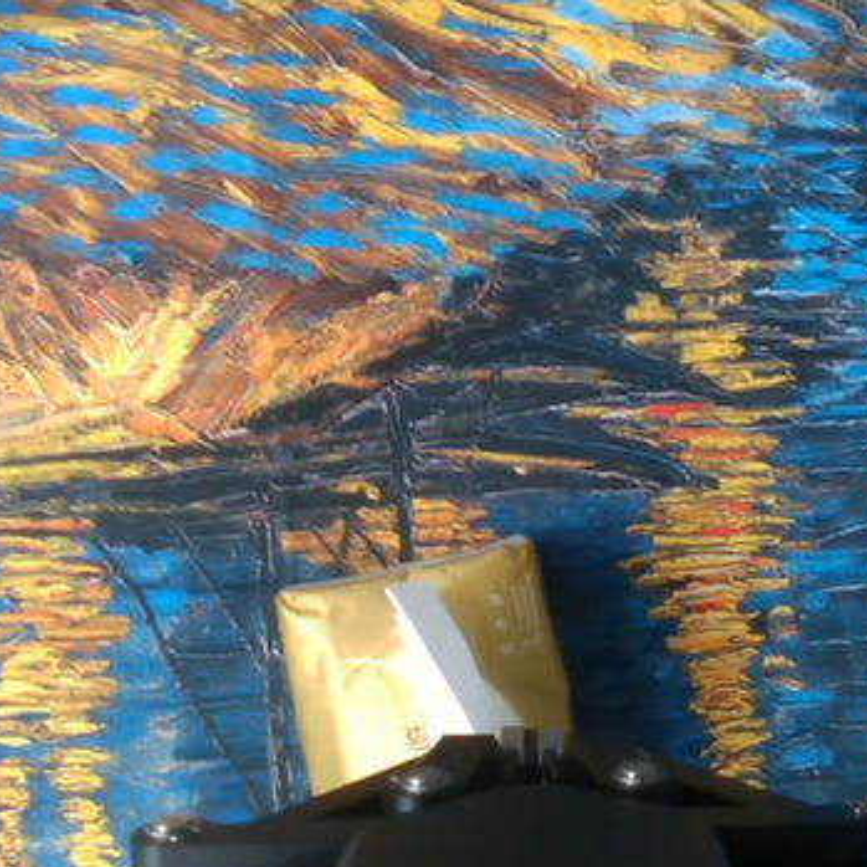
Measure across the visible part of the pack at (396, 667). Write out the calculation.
True span ≈ 8.8 cm
Endpoints: (289, 693), (553, 630)
Span in the image = √((553 − 289)² + (693 − 630)²) = 271 px
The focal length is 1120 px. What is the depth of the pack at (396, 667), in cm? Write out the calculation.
Depth = focal length × true span ÷ span in the image = 1120 × 8.8 ÷ 271 = 36.4 cm
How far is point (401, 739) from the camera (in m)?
0.357
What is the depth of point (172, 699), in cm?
41.6
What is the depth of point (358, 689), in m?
0.362
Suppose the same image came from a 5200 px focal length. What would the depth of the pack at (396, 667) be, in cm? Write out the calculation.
Depth = focal length × true span ÷ span in the image = 5200 × 8.8 ÷ 271 = 168.9 cm
